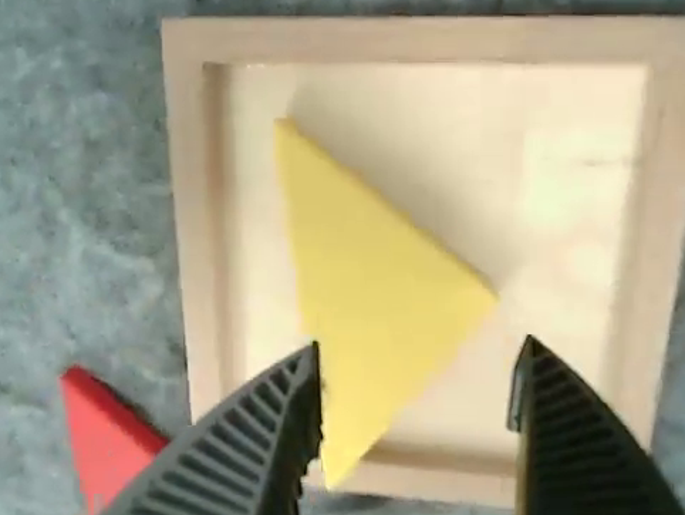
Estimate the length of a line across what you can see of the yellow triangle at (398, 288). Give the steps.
Actual span ≈ 4.5 cm
Edge pixels: (298, 304), (482, 276)
Apparent span = √((482 - 298)² + (304 - 276)²) = 186 px
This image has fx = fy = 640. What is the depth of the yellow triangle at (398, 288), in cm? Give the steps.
Distance from the camera = focal length × actual span / apparent span = 640 × 4.5 / 186 = 15.5 cm
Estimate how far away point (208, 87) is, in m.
0.146
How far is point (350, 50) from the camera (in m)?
0.137
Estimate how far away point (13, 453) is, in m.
0.192
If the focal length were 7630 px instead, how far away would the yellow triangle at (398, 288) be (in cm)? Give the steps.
Distance from the camera = focal length × actual span / apparent span = 7630 × 4.5 / 186 = 184.6 cm
